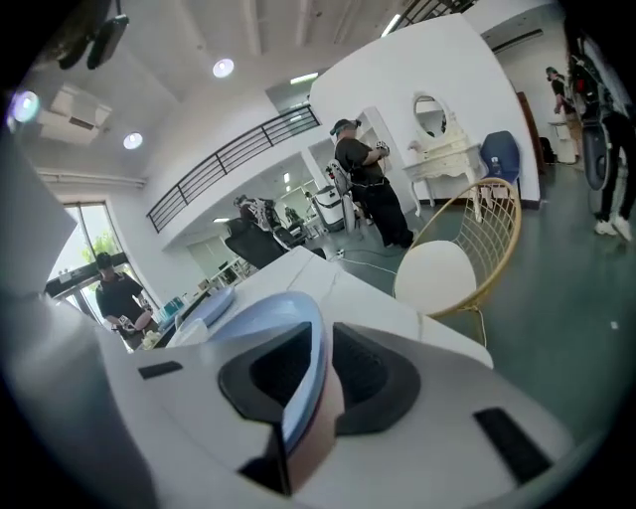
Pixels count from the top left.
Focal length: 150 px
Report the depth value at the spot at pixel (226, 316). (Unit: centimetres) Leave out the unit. 36.5
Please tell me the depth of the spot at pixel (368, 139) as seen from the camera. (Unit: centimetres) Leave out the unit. 220.9
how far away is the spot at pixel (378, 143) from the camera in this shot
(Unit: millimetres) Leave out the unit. 1222
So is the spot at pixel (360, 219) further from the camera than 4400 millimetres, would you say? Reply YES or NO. NO
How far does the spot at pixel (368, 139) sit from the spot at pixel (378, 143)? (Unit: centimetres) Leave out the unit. 137.7
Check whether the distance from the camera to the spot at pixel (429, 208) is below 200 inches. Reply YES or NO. YES
